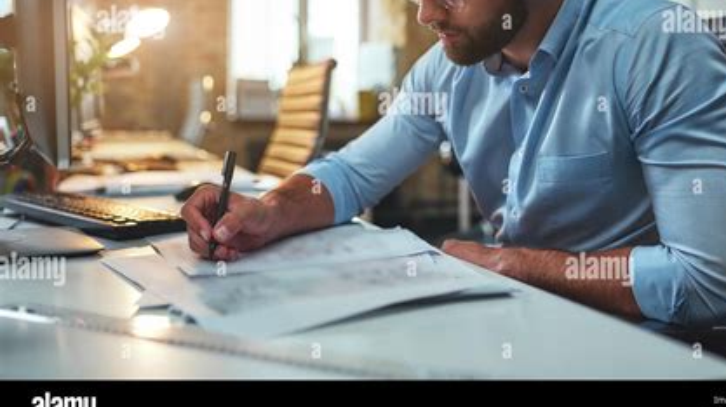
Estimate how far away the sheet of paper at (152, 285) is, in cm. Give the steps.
Edge pixels: (113, 253), (215, 315)
Physical size: about 12.8 cm
Size in pixels = sqrt((215 - 113)^2 + (315 - 253)^2) = 119 px
Focal length: about 760 px
Depth = focal length * physical size / size in pixels = 760 * 12.8 / 119 = 81.7 cm
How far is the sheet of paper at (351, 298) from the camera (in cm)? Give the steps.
Edge pixels: (193, 318), (503, 282)
Physical size: about 30.7 cm
Size in pixels = sqrt((503 - 193)^2 + (318 - 282)^2) = 312 px
Depth = focal length * physical size / size in pixels = 760 * 30.7 / 312 = 74.8 cm
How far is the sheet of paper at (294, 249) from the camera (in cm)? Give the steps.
Edge pixels: (165, 258), (422, 238)
Physical size: about 32.5 cm
Size in pixels = sqrt((422 - 165)^2 + (258 - 238)^2) = 258 px
Depth = focal length * physical size / size in pixels = 760 * 32.5 / 258 = 95.7 cm
